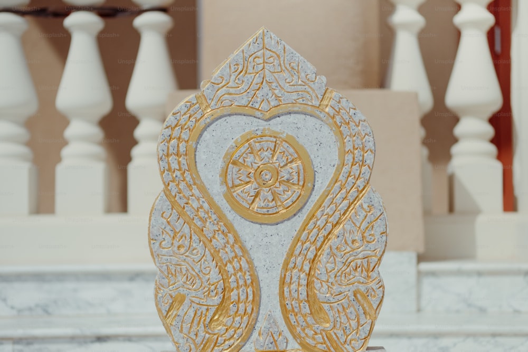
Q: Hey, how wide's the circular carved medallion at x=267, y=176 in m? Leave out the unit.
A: 0.18
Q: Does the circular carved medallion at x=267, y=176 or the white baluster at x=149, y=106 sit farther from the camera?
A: white baluster
